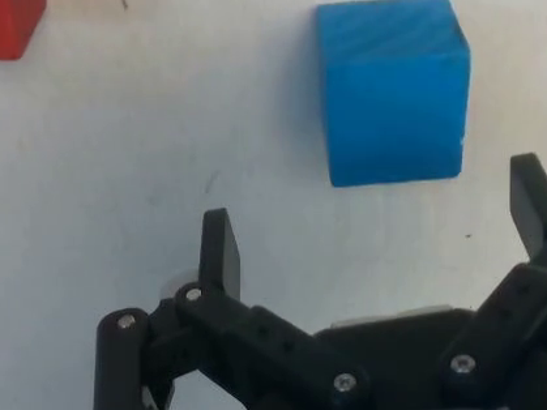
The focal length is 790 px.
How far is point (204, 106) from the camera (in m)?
0.329
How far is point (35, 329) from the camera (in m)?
0.418
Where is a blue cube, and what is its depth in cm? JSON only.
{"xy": [394, 55], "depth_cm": 26.4}
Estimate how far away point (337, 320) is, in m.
0.412
